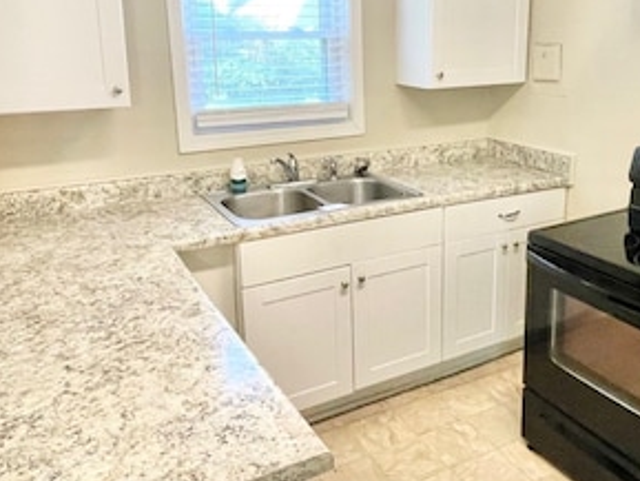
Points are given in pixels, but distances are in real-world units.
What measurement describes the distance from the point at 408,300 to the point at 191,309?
1251 mm

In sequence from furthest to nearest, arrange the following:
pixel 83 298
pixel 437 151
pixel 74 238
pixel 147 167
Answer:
pixel 437 151 → pixel 147 167 → pixel 74 238 → pixel 83 298

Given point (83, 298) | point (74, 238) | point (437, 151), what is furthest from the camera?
point (437, 151)

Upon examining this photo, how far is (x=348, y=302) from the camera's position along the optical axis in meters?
2.60

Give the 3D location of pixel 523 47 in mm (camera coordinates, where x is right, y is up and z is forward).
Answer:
(1053, 993, 2971)

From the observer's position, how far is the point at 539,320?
7.38 ft

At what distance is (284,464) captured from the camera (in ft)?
3.61

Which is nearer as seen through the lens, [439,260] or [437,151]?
[439,260]

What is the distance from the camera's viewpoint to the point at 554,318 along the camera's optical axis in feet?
7.18

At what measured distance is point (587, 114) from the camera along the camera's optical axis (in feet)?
9.03

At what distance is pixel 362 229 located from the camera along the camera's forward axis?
2.52 m

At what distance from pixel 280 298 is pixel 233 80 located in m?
1.02

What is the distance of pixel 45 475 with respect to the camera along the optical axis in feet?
3.72

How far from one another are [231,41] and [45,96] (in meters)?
0.86

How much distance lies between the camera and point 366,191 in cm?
300

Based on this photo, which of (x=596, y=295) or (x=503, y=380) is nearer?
(x=596, y=295)

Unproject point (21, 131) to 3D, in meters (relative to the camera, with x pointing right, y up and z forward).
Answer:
(-1.08, 0.42, 2.47)

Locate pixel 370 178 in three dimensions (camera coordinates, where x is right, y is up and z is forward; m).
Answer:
(0.26, 0.31, 2.99)

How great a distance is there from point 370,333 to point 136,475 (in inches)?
65.6

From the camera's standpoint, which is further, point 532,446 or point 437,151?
point 437,151

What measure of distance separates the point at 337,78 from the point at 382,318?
117 centimetres

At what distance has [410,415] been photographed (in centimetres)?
274

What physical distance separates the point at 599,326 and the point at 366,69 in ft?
5.46
